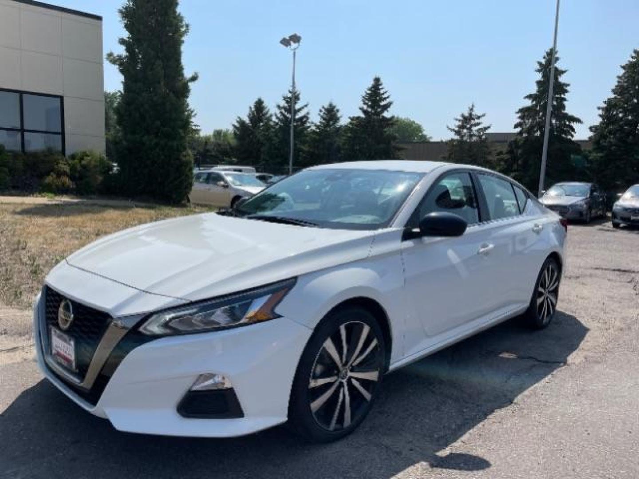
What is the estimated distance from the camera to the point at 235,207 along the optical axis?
14.9ft

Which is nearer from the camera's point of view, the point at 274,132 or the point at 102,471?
the point at 102,471

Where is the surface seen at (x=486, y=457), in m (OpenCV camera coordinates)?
(0.93, 1.22, 3.05)

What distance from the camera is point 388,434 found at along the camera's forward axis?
10.8 feet

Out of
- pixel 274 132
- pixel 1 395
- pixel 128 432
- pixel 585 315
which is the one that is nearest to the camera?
pixel 128 432

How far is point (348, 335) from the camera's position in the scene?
3.13 m

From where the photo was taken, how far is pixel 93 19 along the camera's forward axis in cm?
1825

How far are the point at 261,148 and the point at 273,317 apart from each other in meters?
50.7

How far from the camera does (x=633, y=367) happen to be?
4.56 meters

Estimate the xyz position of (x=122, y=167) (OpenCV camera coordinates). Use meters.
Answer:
(-5.90, -2.15, 16.44)

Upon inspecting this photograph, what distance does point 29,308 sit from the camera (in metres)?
5.43

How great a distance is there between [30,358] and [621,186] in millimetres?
32031

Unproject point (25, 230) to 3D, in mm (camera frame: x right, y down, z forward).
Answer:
(-4812, -149, 8969)

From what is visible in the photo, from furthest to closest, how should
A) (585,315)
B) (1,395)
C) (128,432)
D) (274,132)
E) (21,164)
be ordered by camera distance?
(274,132), (21,164), (585,315), (1,395), (128,432)

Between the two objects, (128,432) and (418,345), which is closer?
(128,432)

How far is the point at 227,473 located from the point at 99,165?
1559 centimetres

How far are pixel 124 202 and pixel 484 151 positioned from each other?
34875 millimetres

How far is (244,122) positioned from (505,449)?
5175cm

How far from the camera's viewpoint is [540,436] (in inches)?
131

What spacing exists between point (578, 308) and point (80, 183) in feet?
47.4

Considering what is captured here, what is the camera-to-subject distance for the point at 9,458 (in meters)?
2.85

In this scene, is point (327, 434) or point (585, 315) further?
point (585, 315)

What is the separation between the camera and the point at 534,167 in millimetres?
32594
